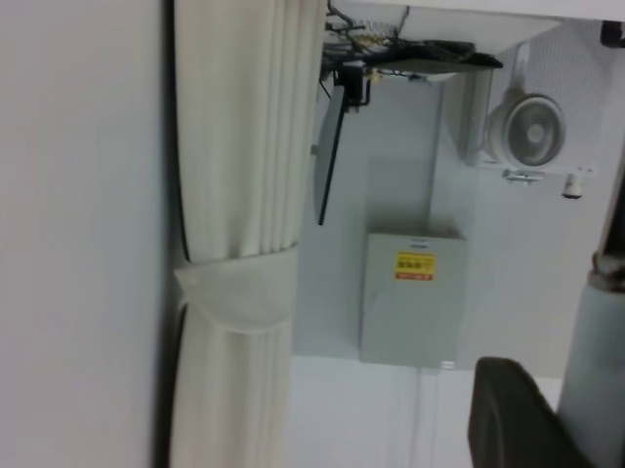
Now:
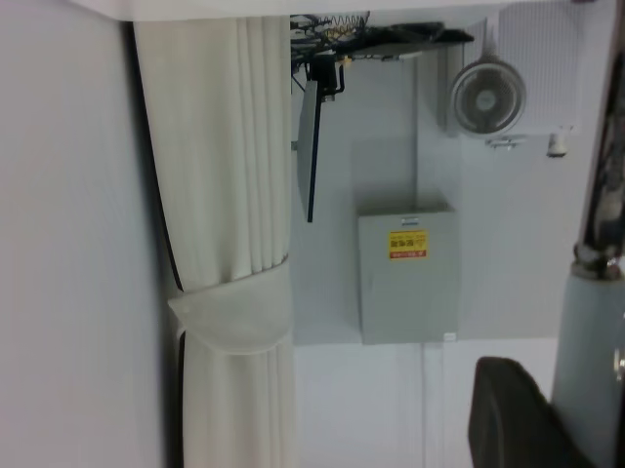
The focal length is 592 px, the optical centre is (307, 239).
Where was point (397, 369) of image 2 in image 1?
[390, 391]
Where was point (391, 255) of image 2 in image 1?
[397, 275]
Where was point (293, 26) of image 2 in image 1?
[327, 27]
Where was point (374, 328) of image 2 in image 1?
[371, 346]
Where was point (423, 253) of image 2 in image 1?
[429, 277]
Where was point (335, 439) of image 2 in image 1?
[319, 454]
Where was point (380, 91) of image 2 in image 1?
[404, 112]
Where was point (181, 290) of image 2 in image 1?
[188, 261]
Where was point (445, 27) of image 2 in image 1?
[476, 50]
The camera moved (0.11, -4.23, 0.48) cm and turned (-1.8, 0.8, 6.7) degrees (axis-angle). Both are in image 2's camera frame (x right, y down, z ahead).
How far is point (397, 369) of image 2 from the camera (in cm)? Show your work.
Match in image 1: (390, 391)
Lens distortion: small
With the camera's turn undone = (390, 391) rotated by (1.8, -0.8, -6.7) degrees = (397, 361)
Parallax in y = 361 - 369 = -8 px, too small to triangulate
Depth ~ 308.1 cm
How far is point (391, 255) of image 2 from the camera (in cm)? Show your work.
Match in image 1: (397, 275)
Lens distortion: small
With the camera's turn undone = (397, 275) rotated by (1.8, -0.8, -6.7) degrees = (391, 246)
Parallax in y = 246 - 255 = -9 px, too small to triangulate
Depth ~ 291.4 cm
